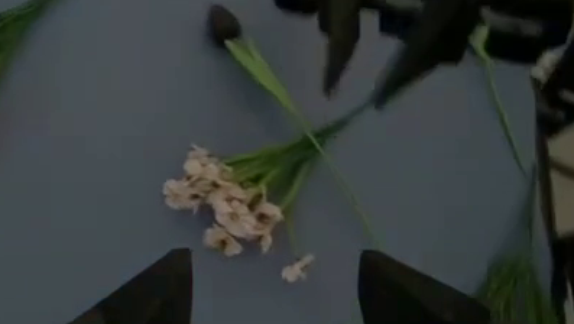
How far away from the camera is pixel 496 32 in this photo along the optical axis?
30.8 cm

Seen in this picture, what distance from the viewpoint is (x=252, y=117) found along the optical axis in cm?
51.1

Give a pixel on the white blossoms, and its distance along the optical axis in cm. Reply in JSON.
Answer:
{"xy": [224, 206], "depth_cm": 40.0}

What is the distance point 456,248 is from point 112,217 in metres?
0.36

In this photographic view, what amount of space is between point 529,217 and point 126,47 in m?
0.51

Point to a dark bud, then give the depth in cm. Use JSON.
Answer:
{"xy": [224, 23], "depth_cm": 52.7}

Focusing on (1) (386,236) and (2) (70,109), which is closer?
(2) (70,109)

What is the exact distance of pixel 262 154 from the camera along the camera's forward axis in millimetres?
475

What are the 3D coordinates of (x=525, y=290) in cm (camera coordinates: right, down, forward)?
(24.9, 13.5, 50.9)

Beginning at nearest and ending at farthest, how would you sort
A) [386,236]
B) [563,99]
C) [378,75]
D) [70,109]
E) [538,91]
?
[70,109], [386,236], [378,75], [538,91], [563,99]

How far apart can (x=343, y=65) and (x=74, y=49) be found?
311 millimetres

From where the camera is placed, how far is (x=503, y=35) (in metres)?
0.31

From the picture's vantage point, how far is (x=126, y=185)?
41.6cm

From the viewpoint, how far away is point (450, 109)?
63.7 cm

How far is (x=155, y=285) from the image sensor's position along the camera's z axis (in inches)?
3.20

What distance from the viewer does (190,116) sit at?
48.2 centimetres

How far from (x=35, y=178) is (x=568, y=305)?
0.57 meters

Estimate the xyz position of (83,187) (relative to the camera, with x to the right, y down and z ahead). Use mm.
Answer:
(-182, 22, 401)

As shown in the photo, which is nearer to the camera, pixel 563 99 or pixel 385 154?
pixel 385 154
